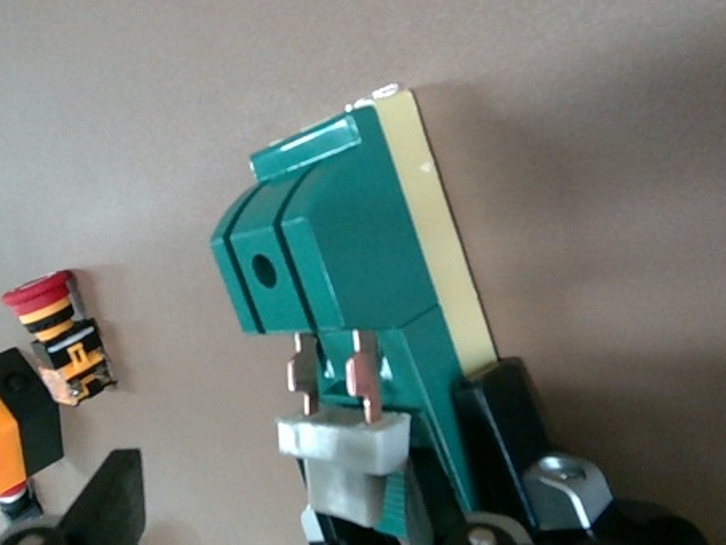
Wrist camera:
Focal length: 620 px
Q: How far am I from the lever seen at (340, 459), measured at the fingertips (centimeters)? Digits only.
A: 3
